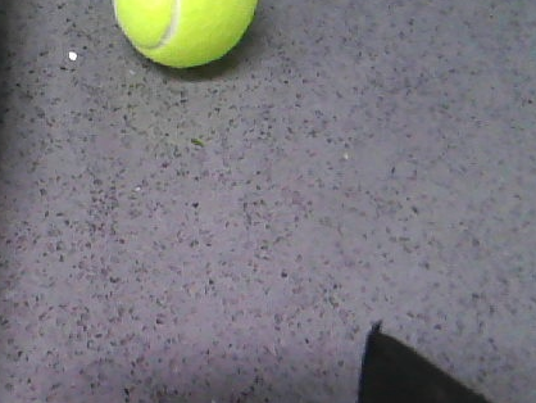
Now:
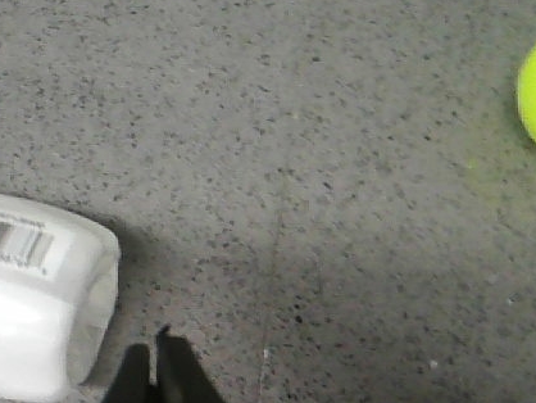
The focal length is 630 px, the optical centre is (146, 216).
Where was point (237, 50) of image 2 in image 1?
out of view
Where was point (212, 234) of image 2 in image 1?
out of view
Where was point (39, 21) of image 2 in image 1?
out of view
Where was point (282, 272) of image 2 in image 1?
out of view
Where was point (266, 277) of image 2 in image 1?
out of view
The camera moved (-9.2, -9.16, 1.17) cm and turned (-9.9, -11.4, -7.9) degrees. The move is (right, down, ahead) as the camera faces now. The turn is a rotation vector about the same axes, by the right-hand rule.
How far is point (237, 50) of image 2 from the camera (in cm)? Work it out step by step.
Match in image 1: out of view, so can't triangulate
Depth by eye ≈ 31.1 cm
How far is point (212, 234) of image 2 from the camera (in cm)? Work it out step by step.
Match in image 1: out of view, so can't triangulate
Depth by eye ≈ 28.1 cm
